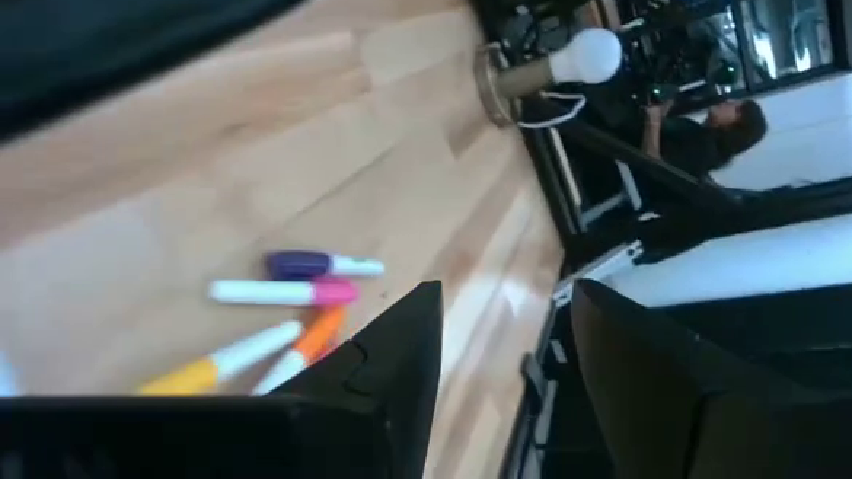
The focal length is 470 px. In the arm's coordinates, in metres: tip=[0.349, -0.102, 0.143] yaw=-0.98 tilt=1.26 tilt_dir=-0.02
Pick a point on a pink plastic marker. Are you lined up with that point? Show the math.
Pink plastic marker: at (331, 291)
Going straight down, the gripper lands at: (138, 378)
Offset right in the picture ≈ 0.075 m
Offset up in the picture ≈ 0.059 m
Picture right, in the arm's axes = (cos(yaw), sin(yaw)) = (cos(-0.98), sin(-0.98)) = (0.557, -0.830)
Picture up, in the arm's axes = (-sin(yaw), cos(yaw)) = (0.830, 0.557)
Move = offset right × picture right + offset up × picture up = 0.075 × (0.557, -0.830) + 0.059 × (0.830, 0.557) = (0.091, -0.029) m
New position = tip + move = (0.349, -0.102) + (0.091, -0.029) = (0.440, -0.131) m
Length of the move = √(0.091² + (-0.029)²) = 0.096 m
Lined up (within 0.02 m)? 0.096 ≥ 0.02, so no
